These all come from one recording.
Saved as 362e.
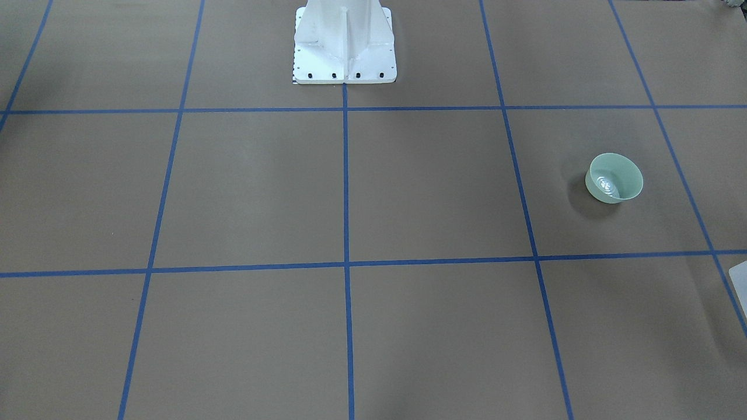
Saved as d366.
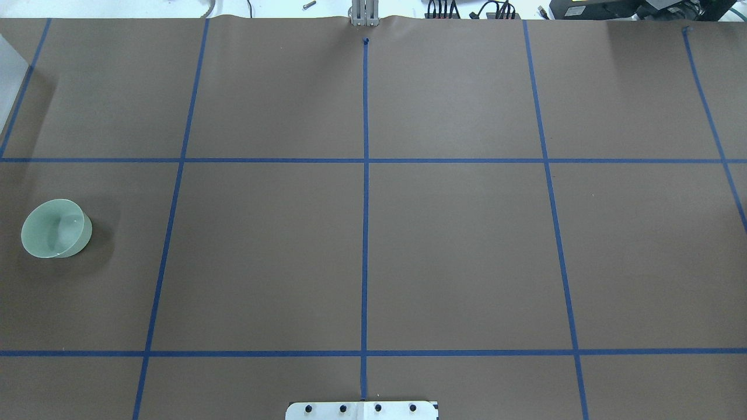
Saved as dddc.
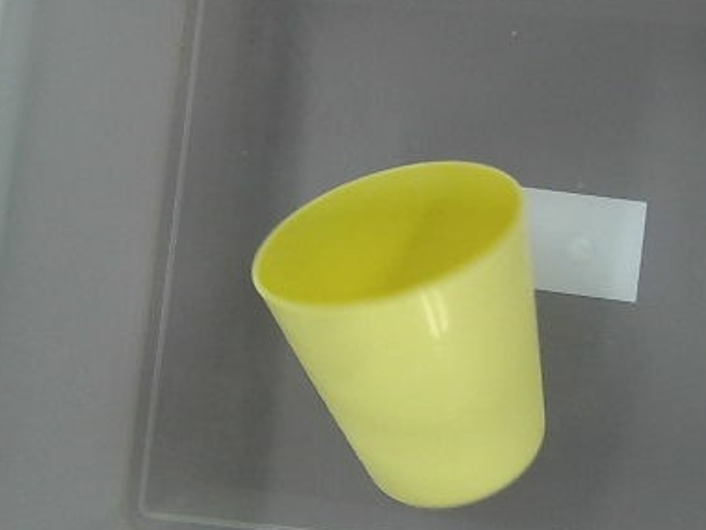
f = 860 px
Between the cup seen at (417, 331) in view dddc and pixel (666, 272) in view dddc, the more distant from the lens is pixel (666, 272) in view dddc.
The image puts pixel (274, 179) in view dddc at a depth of 312 mm.
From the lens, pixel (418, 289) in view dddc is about 227 mm away.
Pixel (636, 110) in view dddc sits 293 mm from the camera.
